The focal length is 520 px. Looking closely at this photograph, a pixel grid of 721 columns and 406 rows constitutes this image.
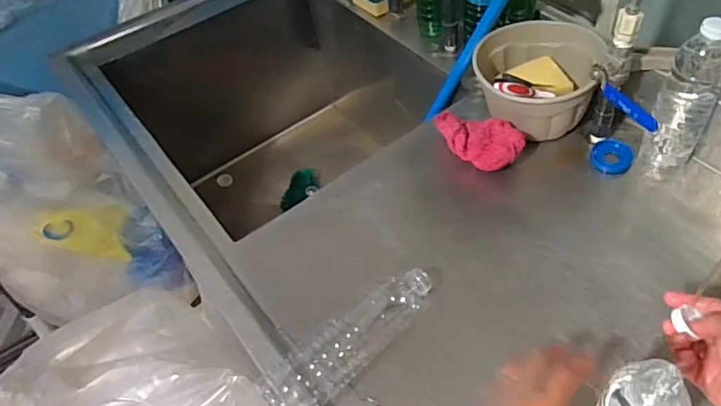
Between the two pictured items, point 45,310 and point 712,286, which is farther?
point 45,310

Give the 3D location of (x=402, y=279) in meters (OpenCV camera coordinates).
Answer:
(0.051, 0.088, 0.608)

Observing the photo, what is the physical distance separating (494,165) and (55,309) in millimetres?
1179

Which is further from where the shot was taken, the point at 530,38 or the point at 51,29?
the point at 51,29

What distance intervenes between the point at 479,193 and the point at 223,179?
72.7cm

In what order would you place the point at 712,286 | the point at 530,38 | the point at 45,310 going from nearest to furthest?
the point at 712,286 < the point at 530,38 < the point at 45,310

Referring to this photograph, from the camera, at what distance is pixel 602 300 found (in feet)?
1.876

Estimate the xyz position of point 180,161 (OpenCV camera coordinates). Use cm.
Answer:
(-36.8, -8.9, 116.5)

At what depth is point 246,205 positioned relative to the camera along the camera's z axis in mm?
1253

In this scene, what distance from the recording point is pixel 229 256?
0.687 meters

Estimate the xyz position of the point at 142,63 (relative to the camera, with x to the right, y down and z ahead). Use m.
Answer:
(-0.387, -0.254, 1.014)

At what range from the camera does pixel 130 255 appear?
1326mm

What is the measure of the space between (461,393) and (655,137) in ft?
1.343

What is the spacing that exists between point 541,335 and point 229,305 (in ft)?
1.172

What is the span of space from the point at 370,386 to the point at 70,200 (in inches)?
36.27

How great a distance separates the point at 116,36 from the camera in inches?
43.29

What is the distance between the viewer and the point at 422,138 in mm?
776

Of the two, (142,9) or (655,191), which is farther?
(142,9)

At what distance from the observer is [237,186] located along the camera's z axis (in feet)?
4.145

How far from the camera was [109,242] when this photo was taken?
51.40 inches

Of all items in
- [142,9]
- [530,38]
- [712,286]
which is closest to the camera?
[712,286]

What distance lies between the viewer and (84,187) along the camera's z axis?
48.04 inches

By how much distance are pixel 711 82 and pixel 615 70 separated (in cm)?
10.9
